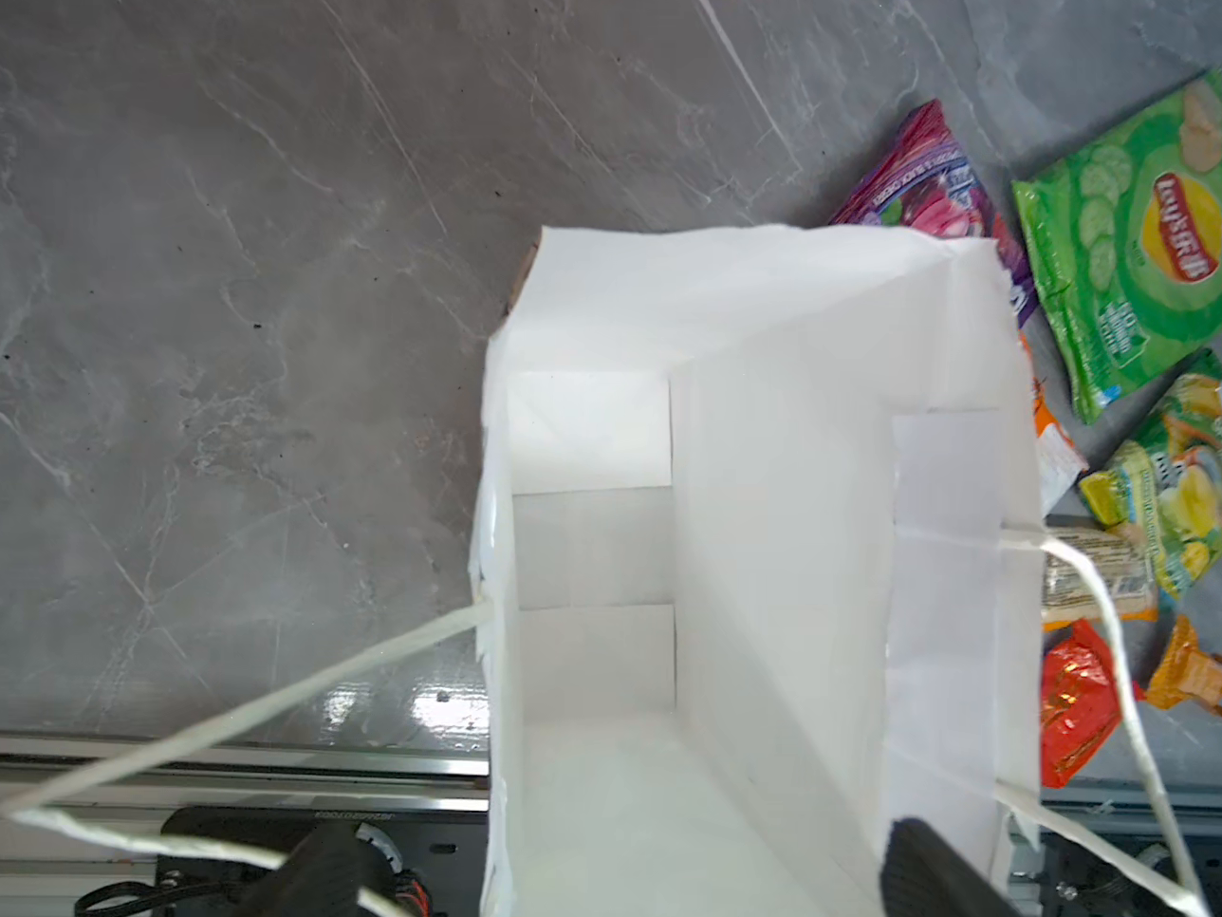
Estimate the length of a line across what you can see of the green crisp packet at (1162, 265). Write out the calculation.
Actual size ≈ 17.1 cm
Endpoints: (1092, 143), (1206, 341)
Size in pixels = √((1206 − 1092)² + (341 − 143)²) = 228 px
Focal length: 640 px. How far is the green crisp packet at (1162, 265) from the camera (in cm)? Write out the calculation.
Distance = focal length × actual size / size in pixels = 640 × 17.1 / 228 = 48.0 cm
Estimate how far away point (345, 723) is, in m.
0.384
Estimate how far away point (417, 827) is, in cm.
39.0
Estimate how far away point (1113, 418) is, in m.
0.494
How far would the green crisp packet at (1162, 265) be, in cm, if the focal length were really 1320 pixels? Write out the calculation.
Distance = focal length × actual size / size in pixels = 1320 × 17.1 / 228 = 99.0 cm
